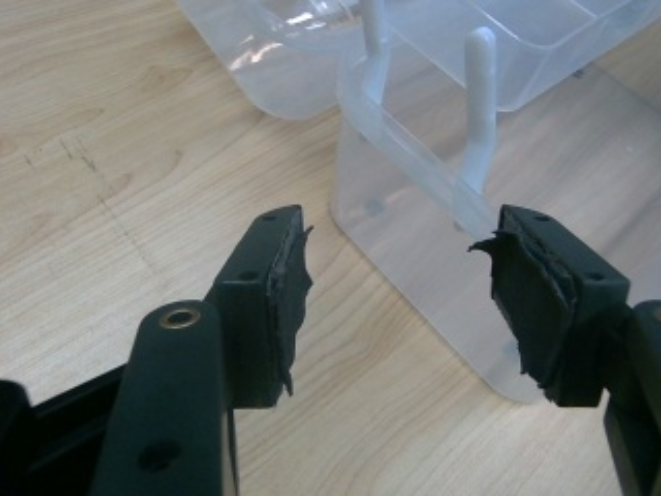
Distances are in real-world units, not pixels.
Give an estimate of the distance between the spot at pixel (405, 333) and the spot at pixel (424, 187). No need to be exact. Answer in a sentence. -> My estimate is 10 centimetres.
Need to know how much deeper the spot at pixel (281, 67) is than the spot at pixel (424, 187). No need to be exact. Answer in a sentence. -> The spot at pixel (281, 67) is 16 centimetres farther back.
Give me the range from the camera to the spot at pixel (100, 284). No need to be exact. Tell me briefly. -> 25 centimetres.
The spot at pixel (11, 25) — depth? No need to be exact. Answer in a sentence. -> The depth is 33 centimetres.
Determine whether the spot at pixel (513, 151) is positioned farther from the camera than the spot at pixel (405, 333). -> yes
